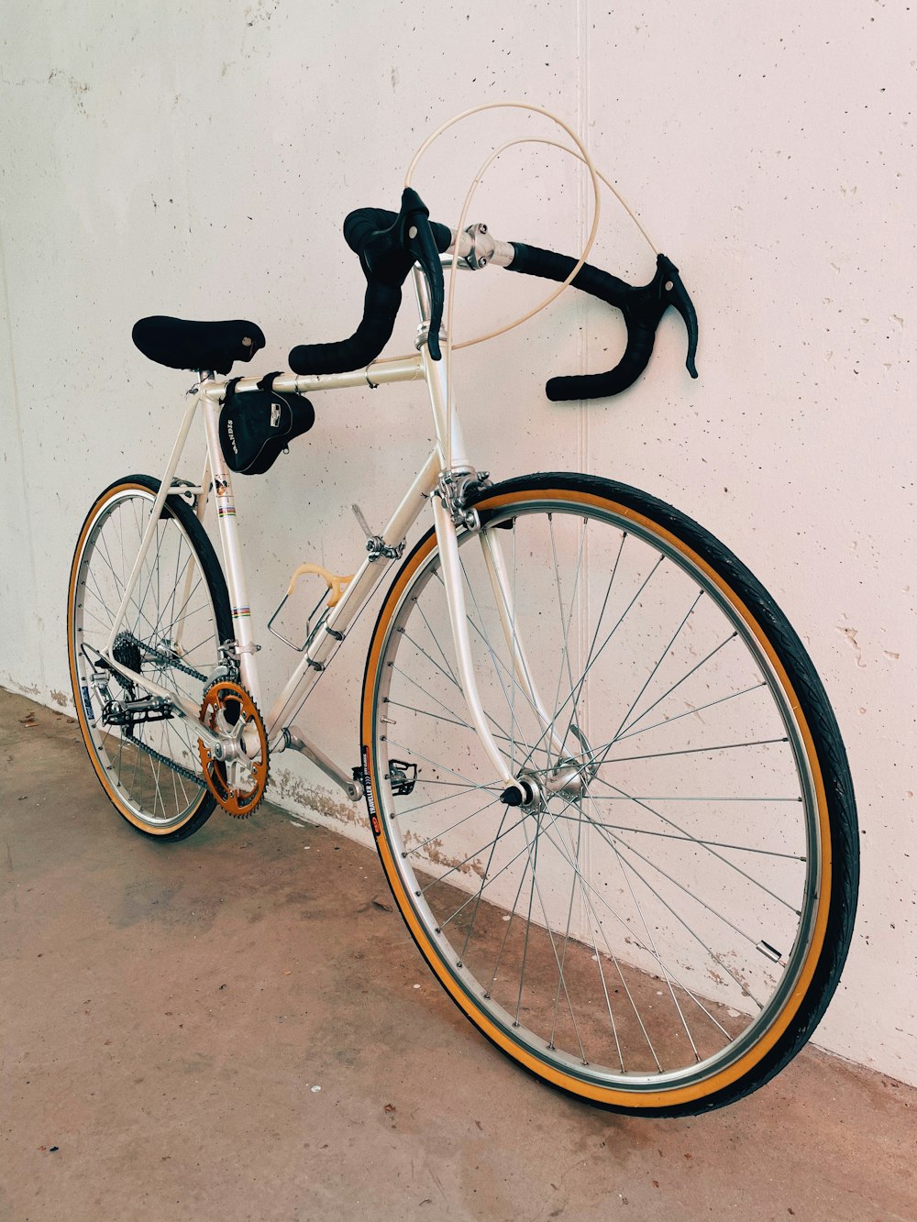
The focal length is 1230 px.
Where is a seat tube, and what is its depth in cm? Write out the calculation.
Pixel: (233, 554)
Opposite edges: (204, 395), (255, 700)
Span in pixels = sqrt((255 - 204)^2 + (700 - 395)^2) = 309 px
Real span: about 42.7 cm
Distance = focal length * real span / span in pixels = 1230 * 42.7 / 309 = 170.0 cm
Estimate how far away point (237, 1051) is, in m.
1.458
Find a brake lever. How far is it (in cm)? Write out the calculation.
Pixel: (425, 259)
Opposite edges: (410, 187), (442, 358)
Span in pixels = sqrt((442 - 410)^2 + (358 - 187)^2) = 174 px
Real span: about 17.5 cm
Distance = focal length * real span / span in pixels = 1230 * 17.5 / 174 = 123.7 cm
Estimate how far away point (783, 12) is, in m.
1.287
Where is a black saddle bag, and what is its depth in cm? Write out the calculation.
Pixel: (260, 426)
Opposite edges: (223, 454), (303, 397)
Span in pixels = sqrt((303 - 223)^2 + (454 - 397)^2) = 98 px
Real span: about 12.7 cm
Distance = focal length * real span / span in pixels = 1230 * 12.7 / 98 = 159.4 cm
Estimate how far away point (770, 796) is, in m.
1.429
